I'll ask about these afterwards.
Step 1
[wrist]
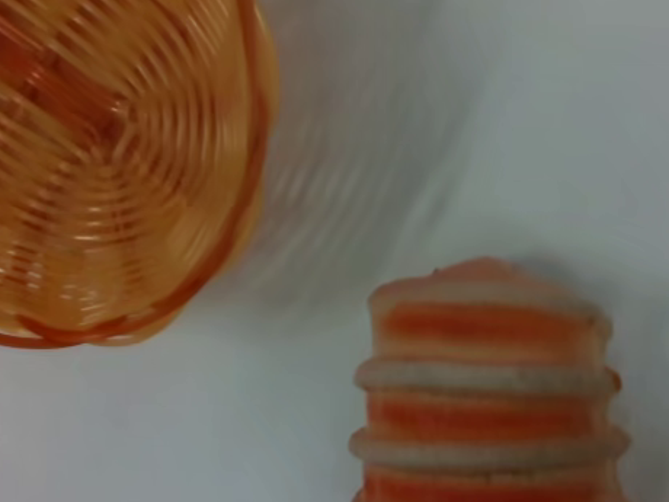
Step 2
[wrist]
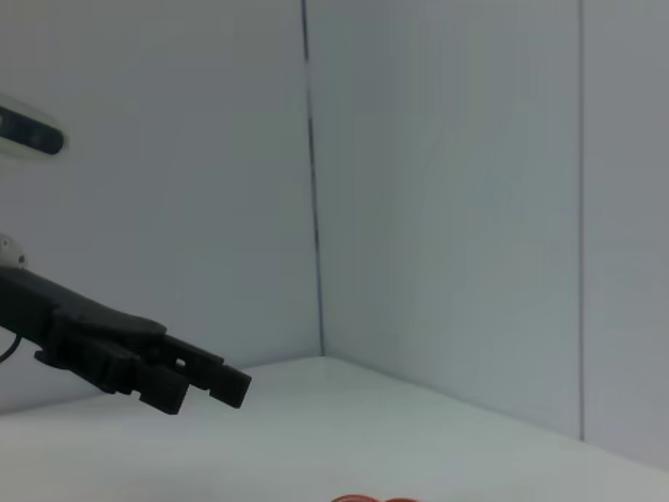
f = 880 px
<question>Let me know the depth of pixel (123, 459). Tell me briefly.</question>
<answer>The photo places pixel (123, 459) at a depth of 67.2 cm.</answer>
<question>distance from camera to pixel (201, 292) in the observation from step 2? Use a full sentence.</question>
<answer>Along the camera's viewing axis, pixel (201, 292) in the observation from step 2 is 91.5 cm out.</answer>
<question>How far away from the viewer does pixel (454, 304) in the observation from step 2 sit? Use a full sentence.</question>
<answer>The distance from the camera to pixel (454, 304) in the observation from step 2 is 76.4 cm.</answer>
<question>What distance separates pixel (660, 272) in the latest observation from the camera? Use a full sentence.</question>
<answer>In camera coordinates, pixel (660, 272) in the latest observation has a depth of 56.1 cm.</answer>
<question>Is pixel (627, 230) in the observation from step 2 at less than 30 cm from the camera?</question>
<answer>no</answer>
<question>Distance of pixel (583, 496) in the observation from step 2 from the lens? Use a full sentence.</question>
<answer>Pixel (583, 496) in the observation from step 2 sits 55.3 cm from the camera.</answer>
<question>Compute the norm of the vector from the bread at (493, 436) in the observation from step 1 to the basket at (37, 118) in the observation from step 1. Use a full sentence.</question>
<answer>Between the bread at (493, 436) in the observation from step 1 and the basket at (37, 118) in the observation from step 1, the distance is 14.0 cm.</answer>
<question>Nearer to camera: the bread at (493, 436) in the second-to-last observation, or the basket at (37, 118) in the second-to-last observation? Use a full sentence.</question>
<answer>Comparing the bread at (493, 436) in the second-to-last observation and the basket at (37, 118) in the second-to-last observation, the smaller distance from the camera belongs to the bread.</answer>
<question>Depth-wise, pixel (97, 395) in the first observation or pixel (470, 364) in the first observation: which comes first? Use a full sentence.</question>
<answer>Checking pixel (97, 395) in the first observation against pixel (470, 364) in the first observation, the one with less depth is pixel (470, 364) in the first observation.</answer>
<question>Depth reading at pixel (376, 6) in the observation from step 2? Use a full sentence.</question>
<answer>Along the camera's viewing axis, pixel (376, 6) in the observation from step 2 is 80.4 cm out.</answer>
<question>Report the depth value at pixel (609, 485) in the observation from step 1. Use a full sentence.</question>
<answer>The depth of pixel (609, 485) in the observation from step 1 is 18.6 cm.</answer>
